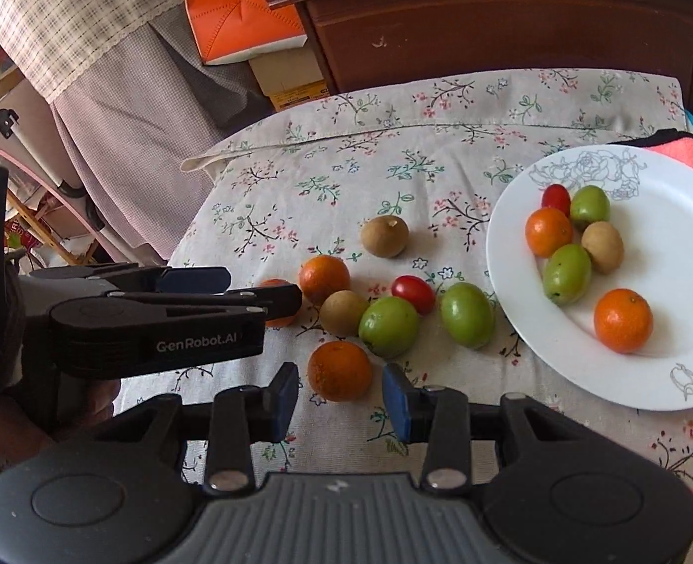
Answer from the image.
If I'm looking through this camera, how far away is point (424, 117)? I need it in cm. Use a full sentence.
Looking through the camera, point (424, 117) is about 33 centimeters away.
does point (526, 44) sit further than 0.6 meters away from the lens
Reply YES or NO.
NO.
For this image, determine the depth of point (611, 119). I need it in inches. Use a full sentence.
In camera coordinates, point (611, 119) has a depth of 10 inches.
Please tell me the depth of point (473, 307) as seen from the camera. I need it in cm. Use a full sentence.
Point (473, 307) lies at roughly 18 centimeters from the camera.
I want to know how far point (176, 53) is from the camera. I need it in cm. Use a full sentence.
Point (176, 53) has a depth from the camera of 43 centimeters.
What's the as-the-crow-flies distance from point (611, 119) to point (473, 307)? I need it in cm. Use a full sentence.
Going straight from point (611, 119) to point (473, 307) covers 27 centimeters.
